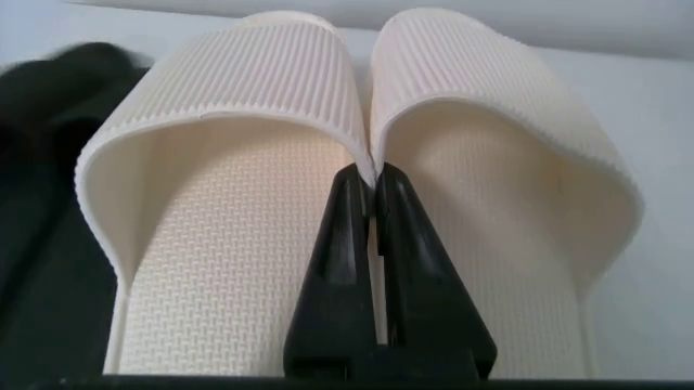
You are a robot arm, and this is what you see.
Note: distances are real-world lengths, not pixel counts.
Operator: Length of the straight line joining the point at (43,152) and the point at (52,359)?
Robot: around 164 mm
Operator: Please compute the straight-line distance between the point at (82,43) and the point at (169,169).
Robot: around 220 mm
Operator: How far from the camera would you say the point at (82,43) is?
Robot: around 323 mm
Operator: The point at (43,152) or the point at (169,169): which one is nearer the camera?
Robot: the point at (169,169)
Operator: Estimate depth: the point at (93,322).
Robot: around 225 mm
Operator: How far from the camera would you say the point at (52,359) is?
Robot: around 213 mm
